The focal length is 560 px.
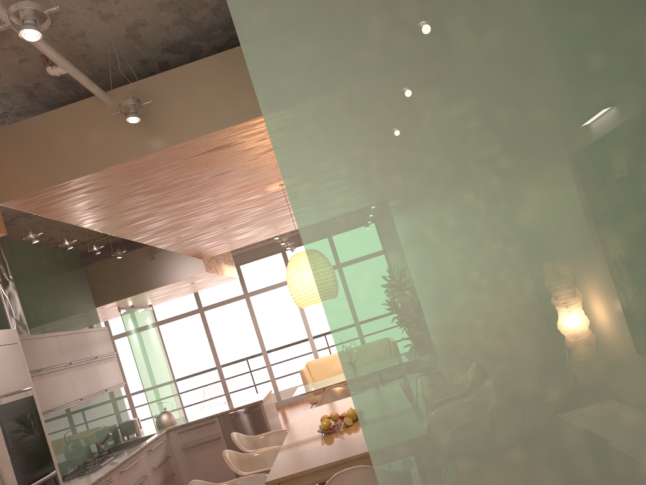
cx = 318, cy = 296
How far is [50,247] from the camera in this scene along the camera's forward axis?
671 centimetres

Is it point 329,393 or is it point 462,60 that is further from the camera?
point 329,393

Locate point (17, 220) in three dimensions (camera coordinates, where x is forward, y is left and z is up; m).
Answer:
(5.35, 2.89, 0.74)

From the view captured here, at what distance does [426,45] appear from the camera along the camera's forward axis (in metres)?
1.90

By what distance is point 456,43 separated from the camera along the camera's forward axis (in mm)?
1893

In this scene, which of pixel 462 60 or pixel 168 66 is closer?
pixel 462 60

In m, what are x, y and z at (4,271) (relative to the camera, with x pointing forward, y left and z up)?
(5.14, 2.90, 0.23)

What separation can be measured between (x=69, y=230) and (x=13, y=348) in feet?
7.82

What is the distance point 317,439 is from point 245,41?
2870mm

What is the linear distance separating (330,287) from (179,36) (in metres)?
2.03

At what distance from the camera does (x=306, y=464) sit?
11.4 ft

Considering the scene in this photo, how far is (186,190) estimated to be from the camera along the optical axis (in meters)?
3.93

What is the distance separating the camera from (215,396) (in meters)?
11.8

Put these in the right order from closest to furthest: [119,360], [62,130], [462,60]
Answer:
[462,60] < [62,130] < [119,360]

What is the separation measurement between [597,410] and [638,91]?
107cm

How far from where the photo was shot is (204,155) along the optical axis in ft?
10.9

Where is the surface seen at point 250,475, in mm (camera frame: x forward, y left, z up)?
(4052, 497, -1303)

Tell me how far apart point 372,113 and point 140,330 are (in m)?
7.55

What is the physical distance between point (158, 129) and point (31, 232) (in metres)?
2.17

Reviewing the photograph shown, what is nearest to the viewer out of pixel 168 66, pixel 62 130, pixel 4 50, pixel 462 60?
pixel 462 60

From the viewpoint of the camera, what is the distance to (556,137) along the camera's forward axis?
1873mm

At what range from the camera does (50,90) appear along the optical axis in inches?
128

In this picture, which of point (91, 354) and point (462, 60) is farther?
point (91, 354)
